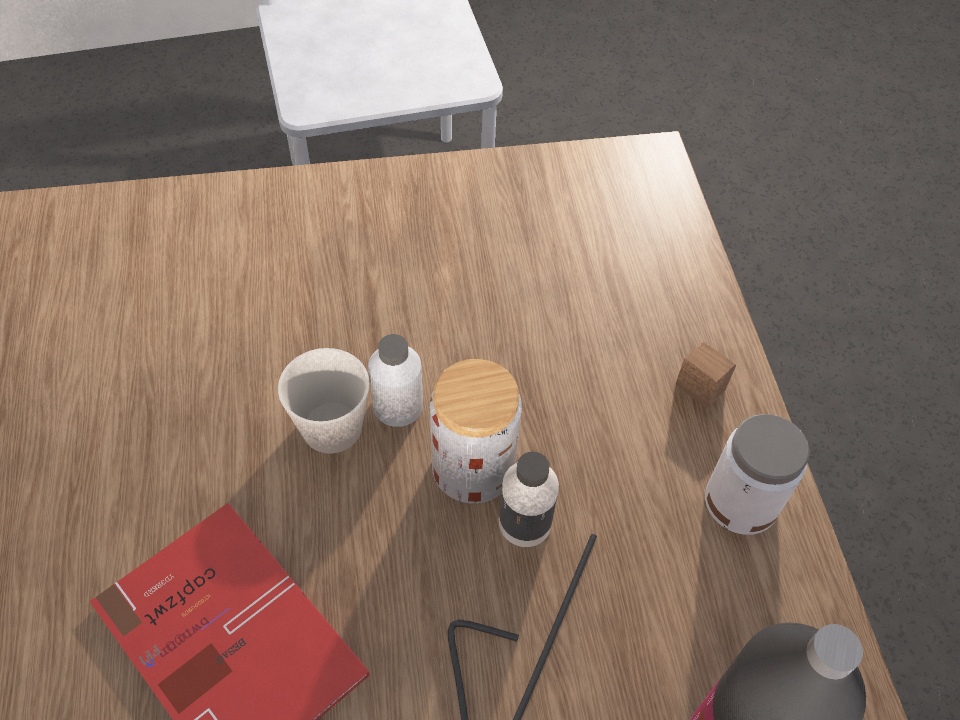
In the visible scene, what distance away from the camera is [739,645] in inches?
36.35

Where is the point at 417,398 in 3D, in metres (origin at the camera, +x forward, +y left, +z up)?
(1.027, 0.066, -0.041)

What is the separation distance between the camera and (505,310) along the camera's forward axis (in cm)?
114.5

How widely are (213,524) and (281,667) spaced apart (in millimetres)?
164

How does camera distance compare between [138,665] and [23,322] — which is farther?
[23,322]

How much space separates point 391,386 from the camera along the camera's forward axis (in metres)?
0.987

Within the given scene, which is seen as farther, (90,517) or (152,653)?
(90,517)

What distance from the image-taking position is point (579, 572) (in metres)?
0.954

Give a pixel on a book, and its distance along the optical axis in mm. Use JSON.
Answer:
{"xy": [227, 630], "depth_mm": 907}

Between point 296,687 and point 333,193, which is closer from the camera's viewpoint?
point 296,687

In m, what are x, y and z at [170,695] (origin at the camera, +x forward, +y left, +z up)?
(0.873, 0.277, -0.300)

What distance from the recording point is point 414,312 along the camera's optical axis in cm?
114.0

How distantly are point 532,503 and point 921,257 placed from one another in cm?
174.8

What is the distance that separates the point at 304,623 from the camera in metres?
0.913

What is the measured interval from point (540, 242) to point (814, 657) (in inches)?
27.41

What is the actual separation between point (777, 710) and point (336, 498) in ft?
1.653

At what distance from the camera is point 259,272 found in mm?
1169

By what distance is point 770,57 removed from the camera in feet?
8.862
